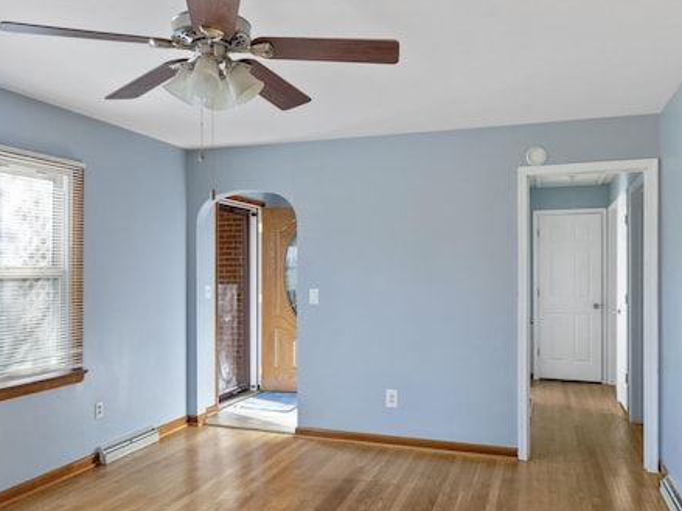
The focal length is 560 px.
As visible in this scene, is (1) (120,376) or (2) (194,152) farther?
(2) (194,152)

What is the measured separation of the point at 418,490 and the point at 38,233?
281 cm

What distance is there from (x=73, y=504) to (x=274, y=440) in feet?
5.24

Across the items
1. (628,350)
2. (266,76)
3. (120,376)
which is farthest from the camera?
(628,350)

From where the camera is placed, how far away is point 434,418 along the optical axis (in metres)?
4.14

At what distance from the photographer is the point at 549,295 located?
6.77 m

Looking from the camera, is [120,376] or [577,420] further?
[577,420]

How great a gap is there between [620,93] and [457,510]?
8.44 feet

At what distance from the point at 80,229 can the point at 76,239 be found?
76 millimetres

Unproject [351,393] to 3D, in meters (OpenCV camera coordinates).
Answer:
(0.09, 1.09, 4.38)

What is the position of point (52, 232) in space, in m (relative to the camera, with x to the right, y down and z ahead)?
(-1.83, -0.15, 3.52)

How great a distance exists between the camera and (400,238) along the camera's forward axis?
4276 mm

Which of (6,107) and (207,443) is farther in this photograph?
(207,443)

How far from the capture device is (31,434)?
3328mm

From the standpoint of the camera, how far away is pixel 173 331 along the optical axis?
4.67 metres

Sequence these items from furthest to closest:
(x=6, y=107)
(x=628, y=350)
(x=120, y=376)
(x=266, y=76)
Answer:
(x=628, y=350), (x=120, y=376), (x=6, y=107), (x=266, y=76)

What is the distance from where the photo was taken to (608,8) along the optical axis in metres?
2.27

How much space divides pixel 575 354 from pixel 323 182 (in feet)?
13.2

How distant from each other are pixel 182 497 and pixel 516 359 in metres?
2.39

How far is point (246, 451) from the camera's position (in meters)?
4.10

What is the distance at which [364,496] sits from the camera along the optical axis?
10.8 feet

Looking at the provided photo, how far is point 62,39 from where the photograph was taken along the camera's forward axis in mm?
2505

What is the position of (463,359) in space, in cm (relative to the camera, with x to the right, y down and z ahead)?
(89, 76, 407)
